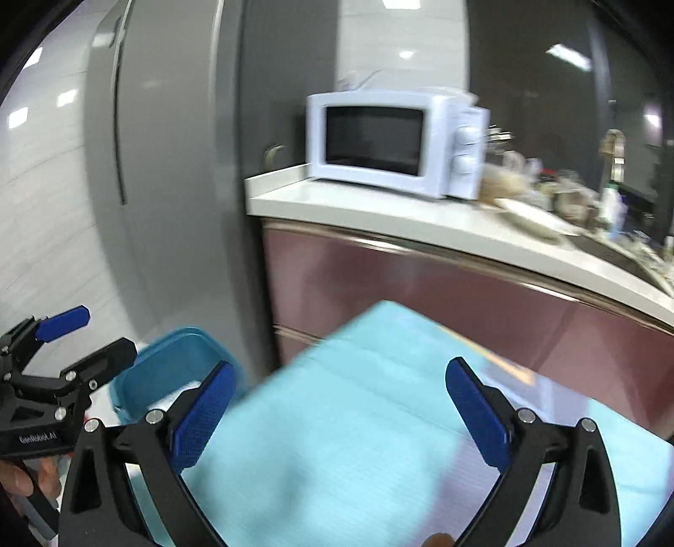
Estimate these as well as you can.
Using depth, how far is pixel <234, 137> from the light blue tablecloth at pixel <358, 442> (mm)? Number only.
571
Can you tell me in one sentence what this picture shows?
It shows a kitchen area seen past open black gripper jaws with blue pads, with a light blue covered surface in front and a white microwave on a counter behind it.
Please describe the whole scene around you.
A kitchen counter with a white top and pinkish-brown fronts holds a white microwave, with assorted items and a sink further right. A tall grey appliance or cabinet stands on the left with a blue plastic bin near it, and a light blue cloth with a purple stripe covers the surface in front. Black gripper jaws with blue pads are in the foreground, and another similar gripper is at the left edge near a person's hand.
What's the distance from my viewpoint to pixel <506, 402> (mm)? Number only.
72
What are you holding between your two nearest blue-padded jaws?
Nothing, they are empty.
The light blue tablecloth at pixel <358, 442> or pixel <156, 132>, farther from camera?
pixel <156, 132>
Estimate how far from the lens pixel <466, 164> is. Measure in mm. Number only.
508
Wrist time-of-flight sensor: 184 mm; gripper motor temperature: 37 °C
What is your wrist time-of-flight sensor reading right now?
My wrist time-of-flight sensor reads 184 mm.
